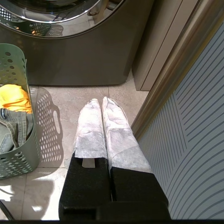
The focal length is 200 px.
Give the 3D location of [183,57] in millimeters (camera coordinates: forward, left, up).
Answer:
(376, -124, 97)

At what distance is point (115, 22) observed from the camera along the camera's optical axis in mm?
664

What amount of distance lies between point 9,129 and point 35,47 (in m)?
0.313

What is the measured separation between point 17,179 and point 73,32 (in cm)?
55.7

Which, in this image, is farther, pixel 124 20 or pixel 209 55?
pixel 124 20

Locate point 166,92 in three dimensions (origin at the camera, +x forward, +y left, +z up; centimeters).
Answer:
(45.0, -11.5, 4.2)

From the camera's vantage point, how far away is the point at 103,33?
2.278 feet

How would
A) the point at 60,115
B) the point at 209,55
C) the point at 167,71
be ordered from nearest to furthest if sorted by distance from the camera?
1. the point at 209,55
2. the point at 167,71
3. the point at 60,115

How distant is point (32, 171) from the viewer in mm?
712

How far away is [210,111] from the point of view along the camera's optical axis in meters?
0.322

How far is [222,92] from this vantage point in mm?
299

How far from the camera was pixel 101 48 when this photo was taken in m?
0.749

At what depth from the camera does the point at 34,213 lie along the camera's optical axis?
2.102 feet

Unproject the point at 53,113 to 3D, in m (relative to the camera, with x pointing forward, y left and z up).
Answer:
(0.850, 0.258, -0.008)

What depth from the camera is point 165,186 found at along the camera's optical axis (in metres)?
0.455

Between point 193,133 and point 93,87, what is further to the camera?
point 93,87

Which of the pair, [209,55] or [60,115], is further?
[60,115]

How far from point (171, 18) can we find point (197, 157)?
487mm

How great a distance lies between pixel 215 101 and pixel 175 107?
115 mm

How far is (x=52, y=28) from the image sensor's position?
638 mm

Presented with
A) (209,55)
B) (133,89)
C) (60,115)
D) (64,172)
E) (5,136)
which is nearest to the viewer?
(209,55)

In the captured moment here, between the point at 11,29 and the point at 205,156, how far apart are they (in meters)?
0.662

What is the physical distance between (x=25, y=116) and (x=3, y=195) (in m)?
0.286
